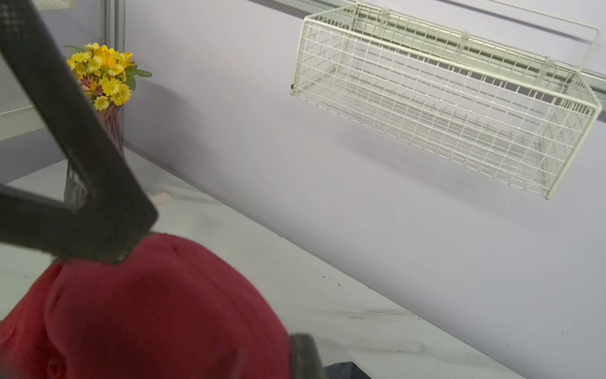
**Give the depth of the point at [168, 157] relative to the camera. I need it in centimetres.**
79.5 cm

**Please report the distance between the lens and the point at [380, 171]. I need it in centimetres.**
58.5 cm

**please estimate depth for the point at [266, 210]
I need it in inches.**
28.5 in

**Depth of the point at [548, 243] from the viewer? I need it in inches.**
20.3 in

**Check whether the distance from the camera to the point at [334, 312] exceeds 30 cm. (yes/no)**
yes

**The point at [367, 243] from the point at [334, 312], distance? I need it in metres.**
0.122 m

